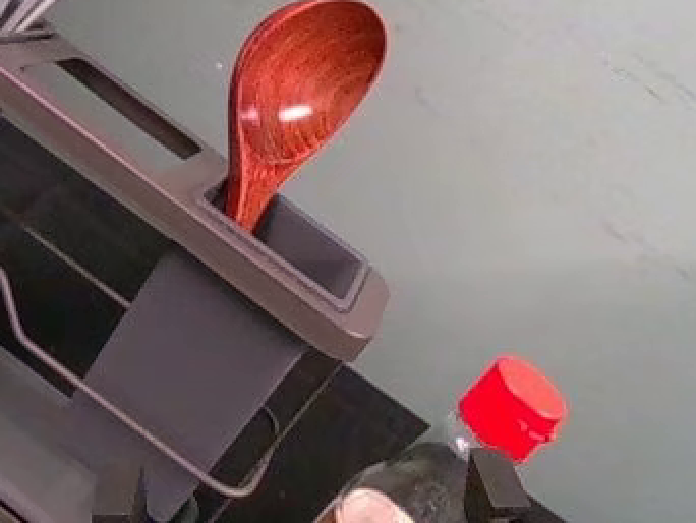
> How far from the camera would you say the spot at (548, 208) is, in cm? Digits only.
83
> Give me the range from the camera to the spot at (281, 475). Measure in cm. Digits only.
45
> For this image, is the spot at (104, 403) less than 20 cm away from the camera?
no
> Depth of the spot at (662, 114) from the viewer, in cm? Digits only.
78
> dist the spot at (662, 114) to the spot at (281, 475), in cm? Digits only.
53
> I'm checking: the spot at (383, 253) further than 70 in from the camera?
no
